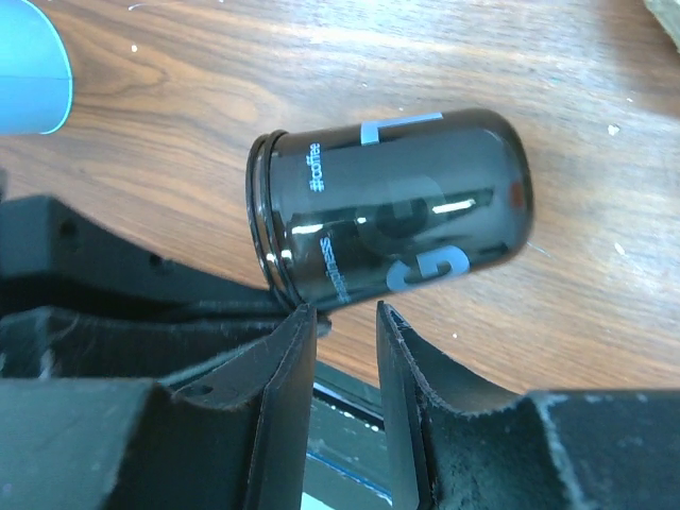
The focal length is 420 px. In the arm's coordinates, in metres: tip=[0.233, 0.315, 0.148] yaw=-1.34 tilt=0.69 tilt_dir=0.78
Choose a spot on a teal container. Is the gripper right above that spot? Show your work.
Teal container: pixel (36, 77)
Going straight down, the gripper lands at: (361, 295)
Error right in the picture: about -0.301 m
Error up in the picture: about 0.101 m
Picture right, in the arm's axes = (cos(yaw), sin(yaw)) = (cos(-1.34), sin(-1.34)) = (0.229, -0.973)
Picture up, in the arm's axes = (-sin(yaw), cos(yaw)) = (0.973, 0.229)
Move = error right * picture right + error up * picture up = -0.301 * (0.229, -0.973) + 0.101 * (0.973, 0.229) = (0.029, 0.316) m
Target = tip + move = (0.233, 0.315) + (0.029, 0.316) = (0.262, 0.631) m
Distance to move = sqrt(0.029^2 + 0.316^2) = 0.317 m
Lined up (within 0.02 m)? 0.317 >= 0.02, so no
